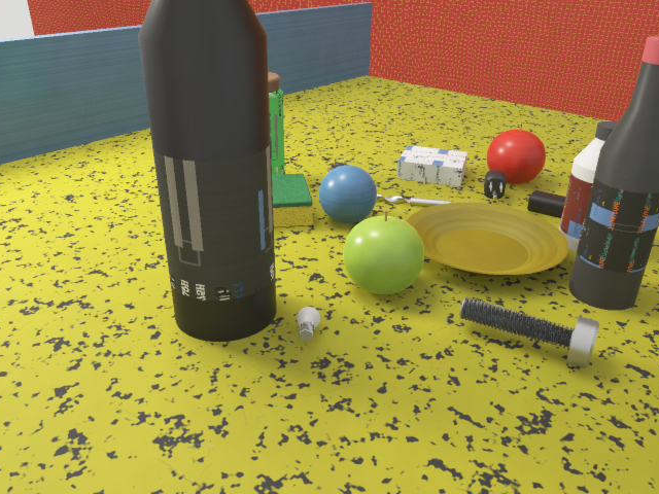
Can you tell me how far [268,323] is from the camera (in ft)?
1.666

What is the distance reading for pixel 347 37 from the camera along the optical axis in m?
1.332

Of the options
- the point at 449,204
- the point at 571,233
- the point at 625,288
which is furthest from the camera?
the point at 449,204

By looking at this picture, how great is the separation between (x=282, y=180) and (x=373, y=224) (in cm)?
22.4

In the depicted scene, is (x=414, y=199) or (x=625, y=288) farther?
(x=414, y=199)

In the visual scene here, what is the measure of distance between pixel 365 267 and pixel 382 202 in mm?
242

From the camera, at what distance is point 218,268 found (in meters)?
0.456

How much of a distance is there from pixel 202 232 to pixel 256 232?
4.2cm

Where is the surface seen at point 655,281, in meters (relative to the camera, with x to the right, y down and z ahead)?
(0.323, 0.034, 0.581)

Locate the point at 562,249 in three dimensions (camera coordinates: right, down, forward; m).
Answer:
(0.236, 0.003, 0.596)

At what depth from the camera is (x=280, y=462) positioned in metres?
0.377

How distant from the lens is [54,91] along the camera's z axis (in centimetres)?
87.3

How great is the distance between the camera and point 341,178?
65.3 centimetres

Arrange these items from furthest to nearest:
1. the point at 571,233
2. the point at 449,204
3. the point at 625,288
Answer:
the point at 449,204 > the point at 571,233 > the point at 625,288

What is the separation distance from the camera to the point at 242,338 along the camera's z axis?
1.614 feet

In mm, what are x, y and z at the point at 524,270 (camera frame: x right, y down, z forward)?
(189, 22, 572)

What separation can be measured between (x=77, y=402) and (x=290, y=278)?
22.4cm

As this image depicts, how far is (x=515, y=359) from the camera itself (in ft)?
1.545

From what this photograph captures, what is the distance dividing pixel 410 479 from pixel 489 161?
1.730 feet

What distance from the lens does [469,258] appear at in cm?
61.0

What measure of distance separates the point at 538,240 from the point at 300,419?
35.4cm

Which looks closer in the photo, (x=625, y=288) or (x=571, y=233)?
(x=625, y=288)
